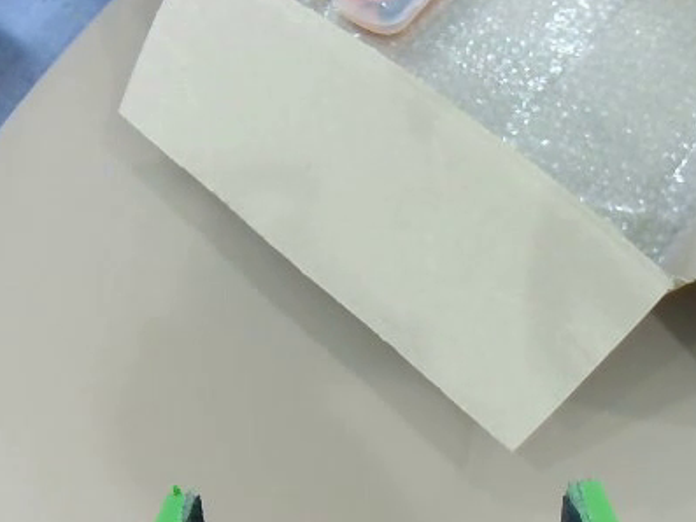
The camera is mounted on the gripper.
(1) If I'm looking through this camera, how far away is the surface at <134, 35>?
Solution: About 47.1 centimetres.
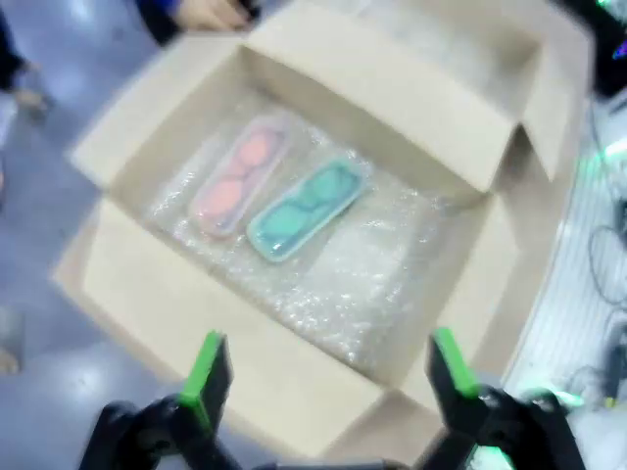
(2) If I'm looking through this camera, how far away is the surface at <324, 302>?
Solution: About 42.8 centimetres.
